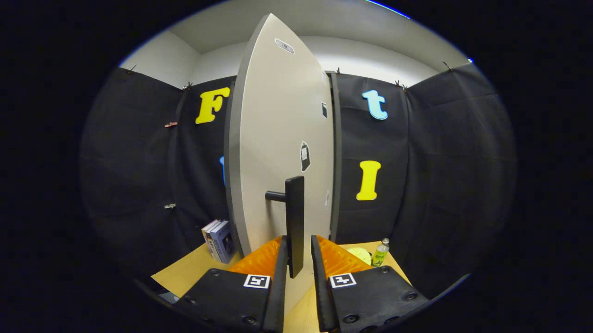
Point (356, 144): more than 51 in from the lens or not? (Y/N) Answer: N.
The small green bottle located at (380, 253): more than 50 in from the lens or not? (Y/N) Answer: N.
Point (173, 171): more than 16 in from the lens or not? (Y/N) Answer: Y.
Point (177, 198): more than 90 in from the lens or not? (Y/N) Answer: N.
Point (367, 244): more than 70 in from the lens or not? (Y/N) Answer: N.
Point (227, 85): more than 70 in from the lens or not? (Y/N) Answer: N.
